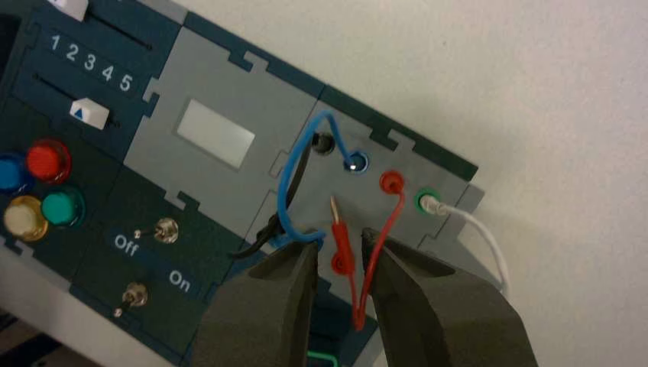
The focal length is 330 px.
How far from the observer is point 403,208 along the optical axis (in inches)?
7.51

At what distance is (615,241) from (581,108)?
108mm

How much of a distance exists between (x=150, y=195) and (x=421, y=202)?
0.17 meters

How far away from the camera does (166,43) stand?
206 mm

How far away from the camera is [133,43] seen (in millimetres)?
210

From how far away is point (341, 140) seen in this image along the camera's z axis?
18.7cm

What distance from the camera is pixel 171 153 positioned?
213 mm

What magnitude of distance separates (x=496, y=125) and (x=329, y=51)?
148 millimetres

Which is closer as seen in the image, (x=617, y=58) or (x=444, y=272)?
(x=444, y=272)

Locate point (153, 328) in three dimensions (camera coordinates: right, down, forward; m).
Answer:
(-0.119, 0.104, 0.228)

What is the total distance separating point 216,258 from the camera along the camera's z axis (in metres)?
0.21

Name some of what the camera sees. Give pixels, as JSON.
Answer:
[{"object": "grey wire panel", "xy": [306, 207]}, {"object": "blue wire", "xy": [285, 183]}, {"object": "red wire", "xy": [377, 253]}, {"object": "white cable", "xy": [490, 235]}]

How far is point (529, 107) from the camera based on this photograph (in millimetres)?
252

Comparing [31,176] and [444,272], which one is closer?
[444,272]

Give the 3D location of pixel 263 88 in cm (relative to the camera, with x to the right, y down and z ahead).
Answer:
(-3.6, -5.7, 19.9)

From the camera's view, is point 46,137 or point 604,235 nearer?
point 46,137

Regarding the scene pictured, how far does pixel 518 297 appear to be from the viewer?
0.27 metres

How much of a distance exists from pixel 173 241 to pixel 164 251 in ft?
0.03
